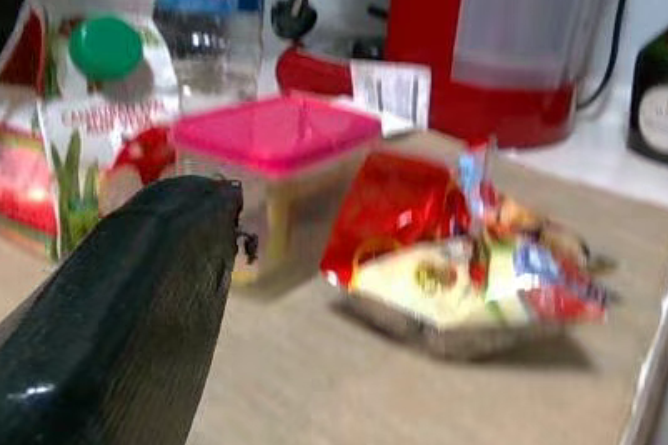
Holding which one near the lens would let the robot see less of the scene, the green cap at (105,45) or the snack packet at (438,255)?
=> the snack packet
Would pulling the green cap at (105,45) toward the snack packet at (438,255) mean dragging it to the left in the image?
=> no
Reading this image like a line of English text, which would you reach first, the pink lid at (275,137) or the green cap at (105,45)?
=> the green cap
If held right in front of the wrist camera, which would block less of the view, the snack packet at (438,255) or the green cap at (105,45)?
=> the green cap
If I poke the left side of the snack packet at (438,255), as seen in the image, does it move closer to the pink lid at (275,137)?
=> no
